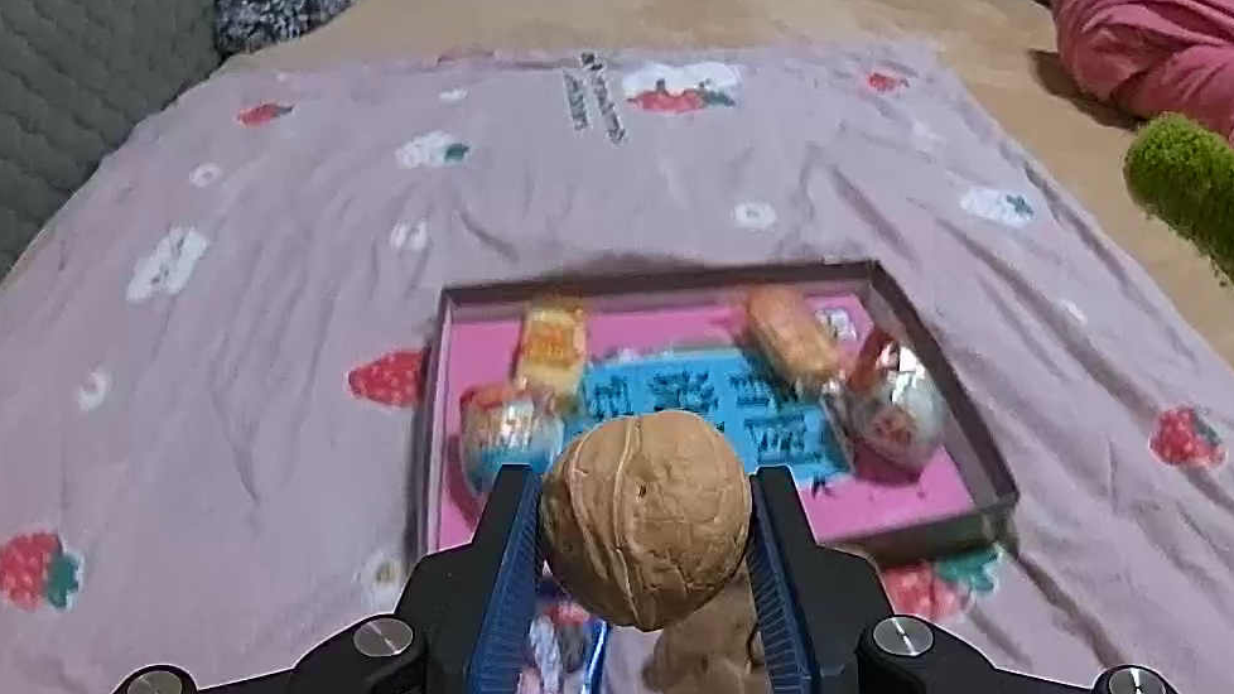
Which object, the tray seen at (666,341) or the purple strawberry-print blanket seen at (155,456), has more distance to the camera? tray
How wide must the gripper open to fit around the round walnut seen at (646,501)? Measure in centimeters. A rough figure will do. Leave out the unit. 3
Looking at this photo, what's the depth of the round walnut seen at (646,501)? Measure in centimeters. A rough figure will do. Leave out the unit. 11
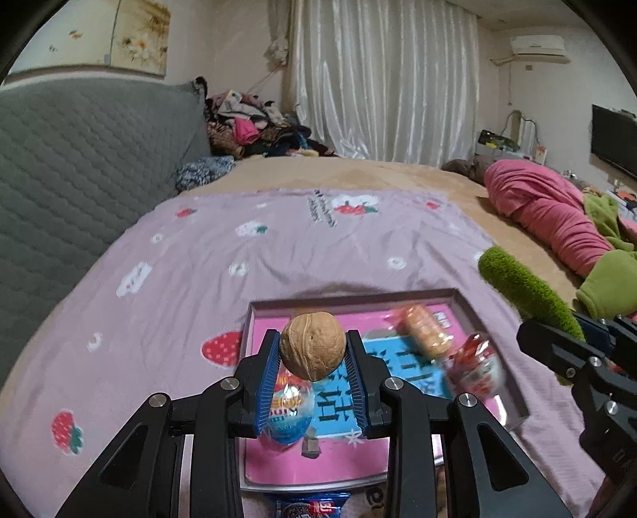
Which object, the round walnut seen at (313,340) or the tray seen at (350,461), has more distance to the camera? tray
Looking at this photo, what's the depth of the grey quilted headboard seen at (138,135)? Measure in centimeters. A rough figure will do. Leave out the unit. 63
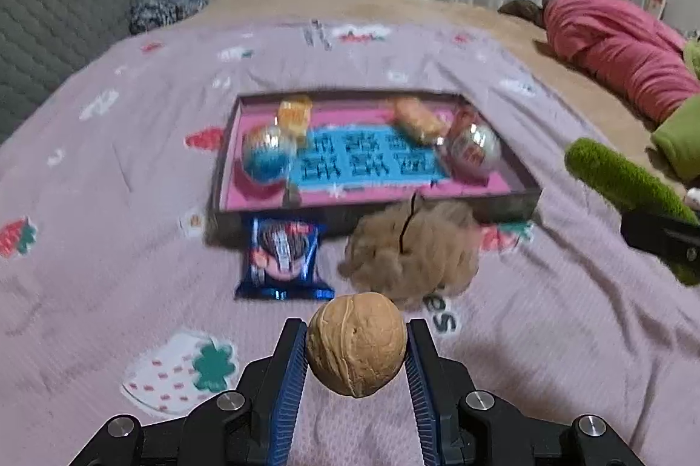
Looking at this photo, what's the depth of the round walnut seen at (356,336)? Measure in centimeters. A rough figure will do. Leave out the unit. 11
